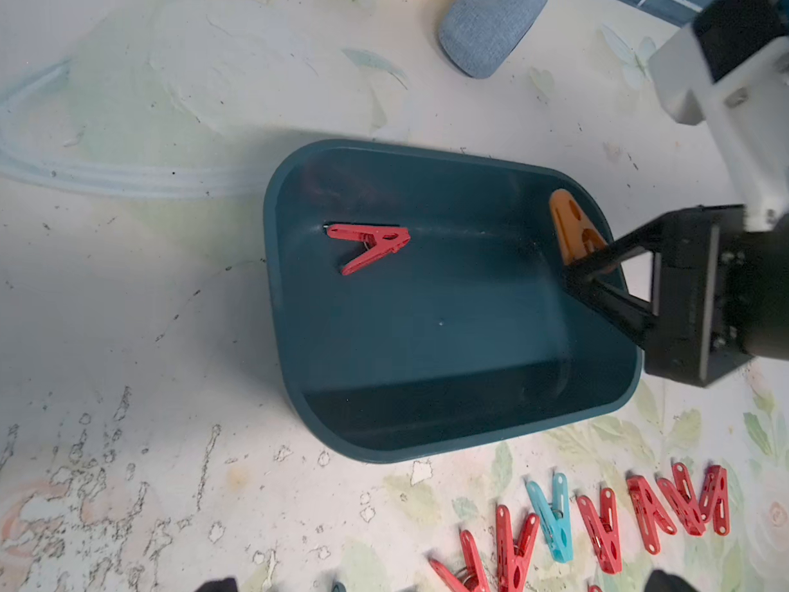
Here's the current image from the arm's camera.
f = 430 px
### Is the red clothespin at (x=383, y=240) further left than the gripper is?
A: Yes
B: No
A

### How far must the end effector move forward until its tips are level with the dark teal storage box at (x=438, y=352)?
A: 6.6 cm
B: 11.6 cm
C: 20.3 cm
C

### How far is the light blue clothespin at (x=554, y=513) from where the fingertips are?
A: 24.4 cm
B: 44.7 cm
A

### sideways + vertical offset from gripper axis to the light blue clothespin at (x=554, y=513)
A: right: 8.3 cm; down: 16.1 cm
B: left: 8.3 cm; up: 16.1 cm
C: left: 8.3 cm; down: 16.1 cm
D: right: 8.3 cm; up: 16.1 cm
A

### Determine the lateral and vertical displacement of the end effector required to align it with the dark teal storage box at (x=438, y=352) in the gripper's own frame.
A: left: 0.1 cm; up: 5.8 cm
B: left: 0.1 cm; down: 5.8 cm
B

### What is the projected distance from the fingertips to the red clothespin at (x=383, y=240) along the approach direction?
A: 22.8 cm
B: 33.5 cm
A

